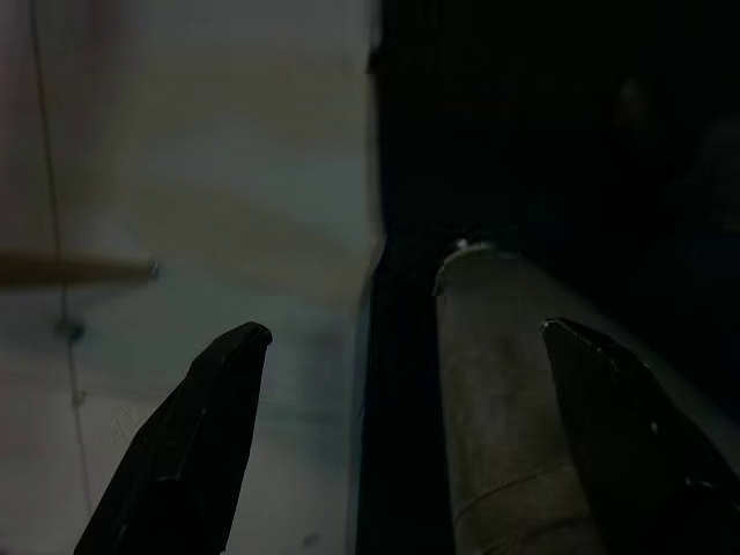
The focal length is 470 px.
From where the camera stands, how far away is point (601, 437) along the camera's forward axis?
86 millimetres

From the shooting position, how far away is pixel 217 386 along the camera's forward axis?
0.267 ft

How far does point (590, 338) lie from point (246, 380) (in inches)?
2.77

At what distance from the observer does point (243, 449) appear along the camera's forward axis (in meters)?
0.093

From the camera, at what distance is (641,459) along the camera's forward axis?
0.245 feet

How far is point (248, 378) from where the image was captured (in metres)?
0.096

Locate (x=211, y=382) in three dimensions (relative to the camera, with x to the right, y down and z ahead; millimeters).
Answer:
(-28, 18, 81)

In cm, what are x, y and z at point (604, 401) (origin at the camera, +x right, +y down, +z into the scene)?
(4.2, 2.3, 8.6)

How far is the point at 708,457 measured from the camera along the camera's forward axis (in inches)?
2.70

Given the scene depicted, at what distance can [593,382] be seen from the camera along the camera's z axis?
0.297ft

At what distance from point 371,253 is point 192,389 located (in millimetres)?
587

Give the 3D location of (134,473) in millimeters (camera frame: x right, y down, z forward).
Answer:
(-35, 28, 67)

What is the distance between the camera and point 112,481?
0.225ft

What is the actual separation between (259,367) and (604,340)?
0.238 ft

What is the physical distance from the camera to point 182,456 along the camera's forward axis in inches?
2.70
